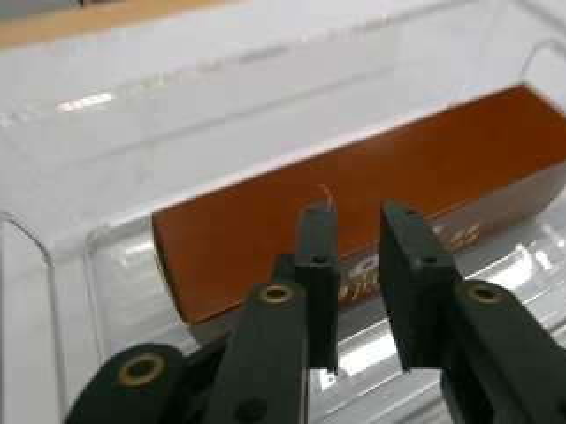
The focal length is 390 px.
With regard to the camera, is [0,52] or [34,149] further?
[0,52]

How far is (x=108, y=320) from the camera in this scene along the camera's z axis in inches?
7.34

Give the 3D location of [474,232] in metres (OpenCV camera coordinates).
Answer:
(0.091, 0.010, 0.174)

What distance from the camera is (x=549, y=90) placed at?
0.867ft

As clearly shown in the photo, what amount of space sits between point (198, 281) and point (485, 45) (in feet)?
0.710

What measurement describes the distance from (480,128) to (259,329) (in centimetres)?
14.7

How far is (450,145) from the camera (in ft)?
0.516

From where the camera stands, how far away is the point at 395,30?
0.195m

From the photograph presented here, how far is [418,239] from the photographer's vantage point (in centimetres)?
8.2

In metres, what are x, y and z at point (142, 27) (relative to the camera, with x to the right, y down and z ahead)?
(-0.120, -0.159, 0.340)

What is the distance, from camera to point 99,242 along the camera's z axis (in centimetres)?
21.2

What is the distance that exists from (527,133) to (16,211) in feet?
0.701

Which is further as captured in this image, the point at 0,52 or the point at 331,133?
the point at 0,52

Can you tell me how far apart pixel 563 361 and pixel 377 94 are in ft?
0.811

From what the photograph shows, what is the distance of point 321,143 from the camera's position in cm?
24.6

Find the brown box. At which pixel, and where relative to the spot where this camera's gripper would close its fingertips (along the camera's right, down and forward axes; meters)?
(367, 188), offset (0.013, -0.017, 0.035)

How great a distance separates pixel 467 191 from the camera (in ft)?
0.471

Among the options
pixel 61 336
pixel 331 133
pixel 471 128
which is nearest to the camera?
pixel 471 128
